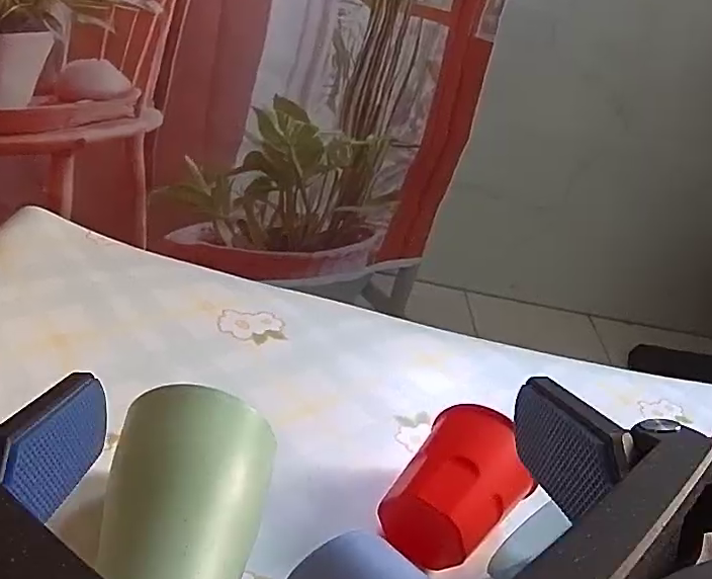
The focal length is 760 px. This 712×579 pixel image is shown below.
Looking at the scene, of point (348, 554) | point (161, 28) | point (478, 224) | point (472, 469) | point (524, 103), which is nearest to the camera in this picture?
point (348, 554)

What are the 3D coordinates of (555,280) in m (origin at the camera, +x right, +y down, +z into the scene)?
(0.432, -0.013, 1.602)

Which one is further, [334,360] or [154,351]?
[334,360]

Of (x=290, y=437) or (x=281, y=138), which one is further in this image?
(x=281, y=138)

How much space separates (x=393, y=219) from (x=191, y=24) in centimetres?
46.7

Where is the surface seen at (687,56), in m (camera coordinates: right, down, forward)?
(0.661, -0.442, 1.342)

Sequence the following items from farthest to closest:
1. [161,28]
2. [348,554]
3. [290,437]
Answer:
[161,28]
[290,437]
[348,554]

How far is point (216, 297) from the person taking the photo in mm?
509

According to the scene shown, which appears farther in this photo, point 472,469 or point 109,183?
point 109,183

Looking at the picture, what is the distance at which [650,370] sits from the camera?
4.834 ft

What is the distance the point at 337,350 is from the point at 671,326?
1.397 meters

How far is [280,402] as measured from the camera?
0.439m

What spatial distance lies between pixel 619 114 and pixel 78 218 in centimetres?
104.8

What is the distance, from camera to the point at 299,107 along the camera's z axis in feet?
3.096

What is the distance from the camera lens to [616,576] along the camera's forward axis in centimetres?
7.0

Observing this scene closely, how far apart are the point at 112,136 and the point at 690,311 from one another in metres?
1.369

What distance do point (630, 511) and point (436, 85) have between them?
3.318ft

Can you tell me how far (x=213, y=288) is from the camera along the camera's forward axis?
1.702 ft

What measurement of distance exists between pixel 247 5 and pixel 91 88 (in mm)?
202

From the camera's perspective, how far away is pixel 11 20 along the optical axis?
0.664 meters

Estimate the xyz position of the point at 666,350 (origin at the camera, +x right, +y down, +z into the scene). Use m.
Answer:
(0.669, 0.143, 1.535)

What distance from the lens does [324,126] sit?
980mm

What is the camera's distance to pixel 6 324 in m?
0.421
